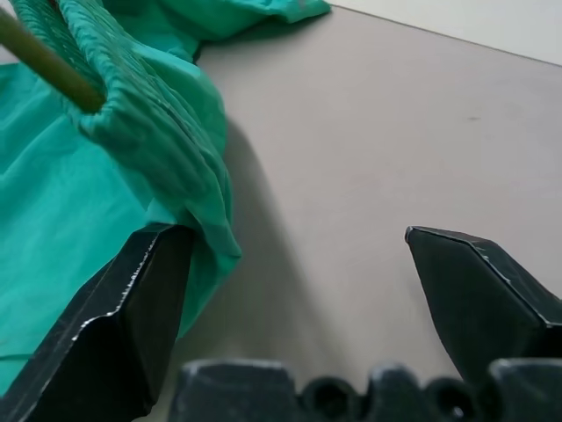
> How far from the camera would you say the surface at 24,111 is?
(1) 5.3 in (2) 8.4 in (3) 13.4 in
2
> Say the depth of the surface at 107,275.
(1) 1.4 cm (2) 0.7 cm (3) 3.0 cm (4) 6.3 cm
4
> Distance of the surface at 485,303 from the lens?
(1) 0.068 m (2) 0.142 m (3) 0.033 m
1
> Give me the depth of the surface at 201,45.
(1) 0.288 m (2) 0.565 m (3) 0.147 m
1
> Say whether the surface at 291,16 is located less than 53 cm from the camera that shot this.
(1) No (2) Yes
2
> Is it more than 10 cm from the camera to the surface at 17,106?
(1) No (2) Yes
2
